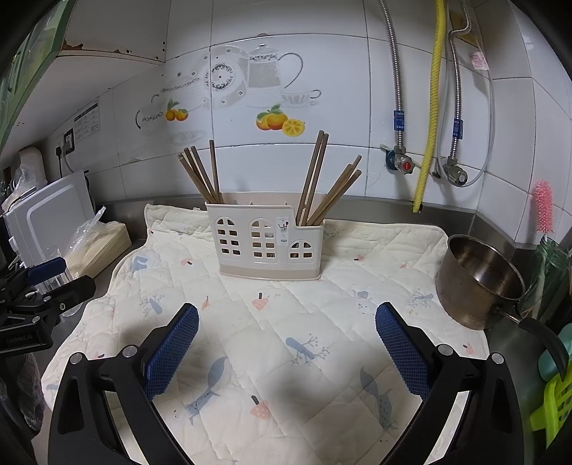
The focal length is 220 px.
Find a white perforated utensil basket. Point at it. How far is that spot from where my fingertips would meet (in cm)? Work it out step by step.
Where the fingertips would meet: at (287, 304), depth ≈ 12.9 cm
White perforated utensil basket: at (259, 241), depth ≈ 35.5 cm
Ahead = object depth − fingertip depth = 35.5 − 12.9 = 22.6 cm
Right of the fingertips ≈ -4.3 cm
Down from the fingertips ≈ -4.0 cm
Total distance = √(ahead² + right² + down²) = √(22.6² + (-4.3)² + (-4.0)²) = 23.4 cm
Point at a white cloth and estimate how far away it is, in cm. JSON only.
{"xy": [304, 347], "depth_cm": 26.7}
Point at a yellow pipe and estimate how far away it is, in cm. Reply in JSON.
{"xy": [420, 196], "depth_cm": 40.6}
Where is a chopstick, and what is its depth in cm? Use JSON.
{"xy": [324, 139], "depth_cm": 26.8}
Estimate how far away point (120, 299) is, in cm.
32.8
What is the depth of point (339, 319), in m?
0.308
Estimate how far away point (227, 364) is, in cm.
24.3
